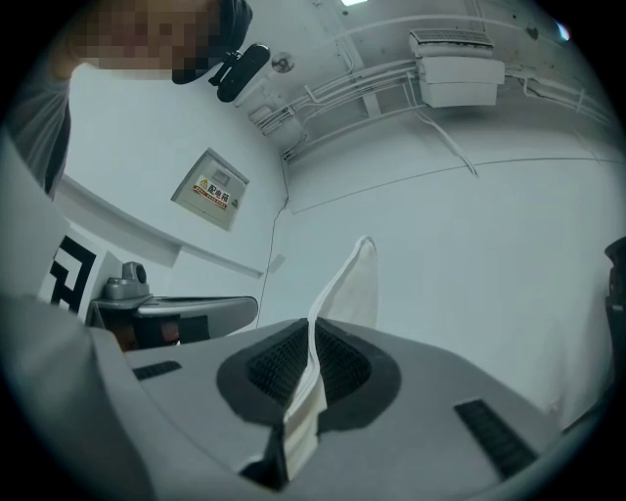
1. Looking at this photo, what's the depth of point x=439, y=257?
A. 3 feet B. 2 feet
B
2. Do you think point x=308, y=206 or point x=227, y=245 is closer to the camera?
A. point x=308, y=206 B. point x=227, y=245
B
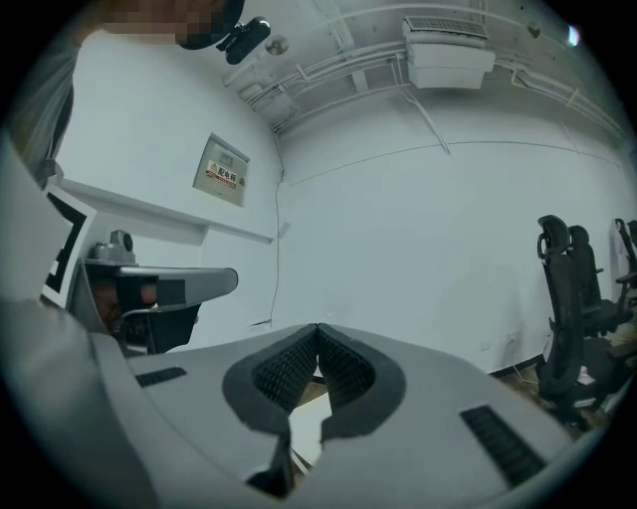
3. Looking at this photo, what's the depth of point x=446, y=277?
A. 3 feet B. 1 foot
A
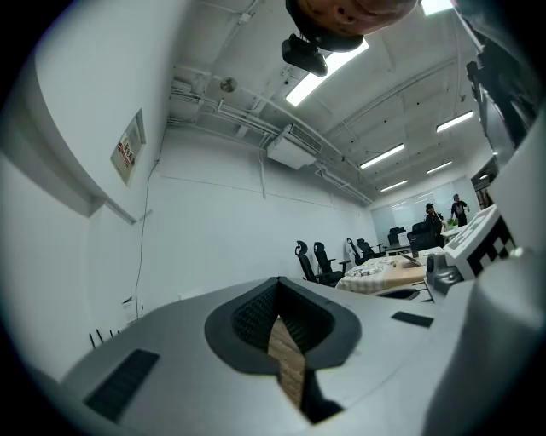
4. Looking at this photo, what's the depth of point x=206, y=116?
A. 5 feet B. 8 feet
A
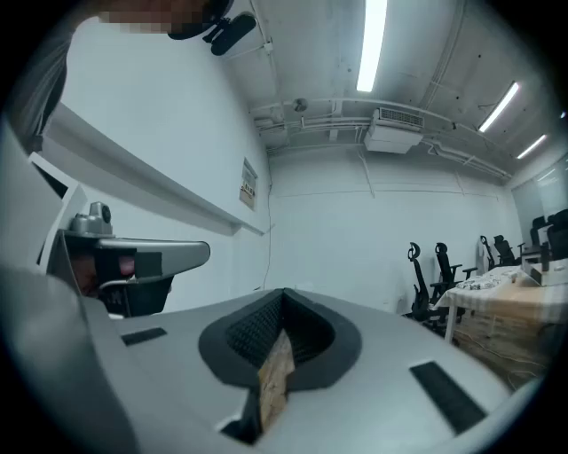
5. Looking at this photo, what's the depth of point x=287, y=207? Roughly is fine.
7 feet
